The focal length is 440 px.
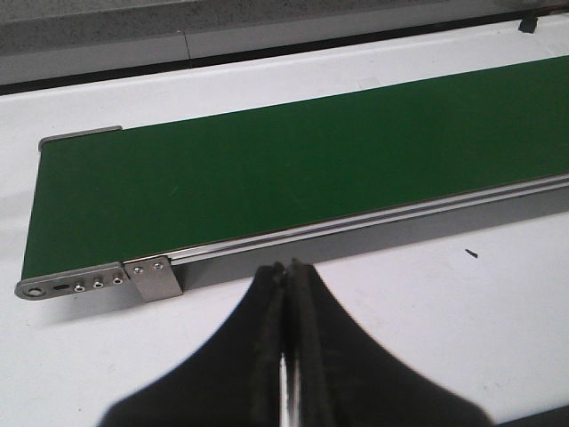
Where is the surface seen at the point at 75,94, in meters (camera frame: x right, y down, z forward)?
(-0.270, -0.130, 0.569)

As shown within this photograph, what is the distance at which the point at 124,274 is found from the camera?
34.8 centimetres

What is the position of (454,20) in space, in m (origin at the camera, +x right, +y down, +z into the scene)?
(0.250, -0.258, 0.653)

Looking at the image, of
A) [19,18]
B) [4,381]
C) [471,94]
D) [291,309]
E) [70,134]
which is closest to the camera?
[291,309]

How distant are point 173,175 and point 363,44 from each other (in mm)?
376

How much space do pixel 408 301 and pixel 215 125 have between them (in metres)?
0.248

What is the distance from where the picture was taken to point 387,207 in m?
0.373

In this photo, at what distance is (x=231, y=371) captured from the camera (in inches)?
2.59

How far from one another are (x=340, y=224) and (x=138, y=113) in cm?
31.9

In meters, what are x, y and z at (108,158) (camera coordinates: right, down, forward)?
(-0.165, -0.034, 0.411)

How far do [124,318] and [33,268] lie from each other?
0.089m

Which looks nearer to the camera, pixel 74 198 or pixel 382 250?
pixel 74 198

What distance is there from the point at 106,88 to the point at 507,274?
1.695ft

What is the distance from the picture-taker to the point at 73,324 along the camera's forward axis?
0.388 metres

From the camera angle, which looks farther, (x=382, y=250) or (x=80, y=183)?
(x=382, y=250)

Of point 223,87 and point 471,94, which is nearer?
point 471,94

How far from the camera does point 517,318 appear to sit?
0.389 m

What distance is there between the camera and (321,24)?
23.55 inches

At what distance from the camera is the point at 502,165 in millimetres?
401

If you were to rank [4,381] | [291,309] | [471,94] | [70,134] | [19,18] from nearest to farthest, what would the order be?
1. [291,309]
2. [4,381]
3. [70,134]
4. [471,94]
5. [19,18]

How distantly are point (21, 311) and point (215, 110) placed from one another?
0.302 m

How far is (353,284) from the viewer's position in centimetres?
40.9

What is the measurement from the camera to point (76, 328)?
0.385 metres
